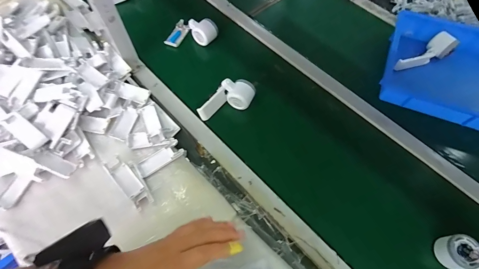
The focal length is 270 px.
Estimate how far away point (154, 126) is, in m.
0.631
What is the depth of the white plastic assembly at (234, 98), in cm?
66.7
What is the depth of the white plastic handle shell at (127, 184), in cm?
56.8
